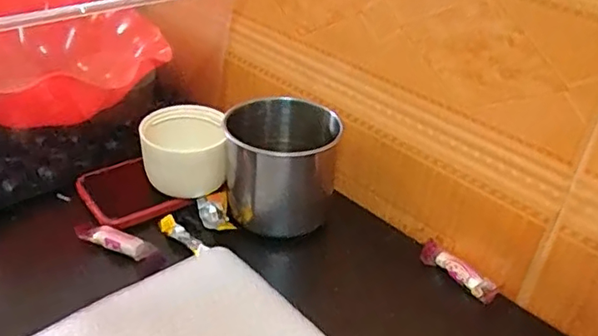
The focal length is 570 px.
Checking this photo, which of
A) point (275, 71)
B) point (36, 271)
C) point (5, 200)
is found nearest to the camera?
point (36, 271)

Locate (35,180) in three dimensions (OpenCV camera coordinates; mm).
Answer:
(-199, 10, 427)

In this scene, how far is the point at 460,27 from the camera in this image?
34.8 centimetres

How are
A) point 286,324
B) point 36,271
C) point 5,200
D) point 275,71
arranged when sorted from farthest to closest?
point 275,71 > point 5,200 > point 36,271 > point 286,324

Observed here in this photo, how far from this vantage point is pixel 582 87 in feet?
1.008

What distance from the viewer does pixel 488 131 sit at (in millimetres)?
357

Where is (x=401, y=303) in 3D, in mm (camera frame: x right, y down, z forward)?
(75, 99, 415)

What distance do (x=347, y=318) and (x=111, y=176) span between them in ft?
0.707

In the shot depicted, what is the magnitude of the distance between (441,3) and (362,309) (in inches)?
8.67

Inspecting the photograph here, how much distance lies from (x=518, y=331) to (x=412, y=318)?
0.072 m

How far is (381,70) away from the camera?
1.335 ft

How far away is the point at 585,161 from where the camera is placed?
0.318 metres

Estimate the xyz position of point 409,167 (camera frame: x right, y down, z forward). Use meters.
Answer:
(0.081, 0.000, 0.415)

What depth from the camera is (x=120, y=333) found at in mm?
321

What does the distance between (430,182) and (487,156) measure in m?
0.053

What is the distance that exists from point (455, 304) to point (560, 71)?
18.1 cm

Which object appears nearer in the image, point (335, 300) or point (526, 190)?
point (526, 190)

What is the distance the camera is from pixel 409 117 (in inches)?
15.66

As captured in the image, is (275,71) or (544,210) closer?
(544,210)

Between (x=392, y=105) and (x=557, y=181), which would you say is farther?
(x=392, y=105)

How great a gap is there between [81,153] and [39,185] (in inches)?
1.74

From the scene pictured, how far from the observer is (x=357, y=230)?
0.422 meters

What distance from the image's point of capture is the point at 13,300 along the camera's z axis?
352mm
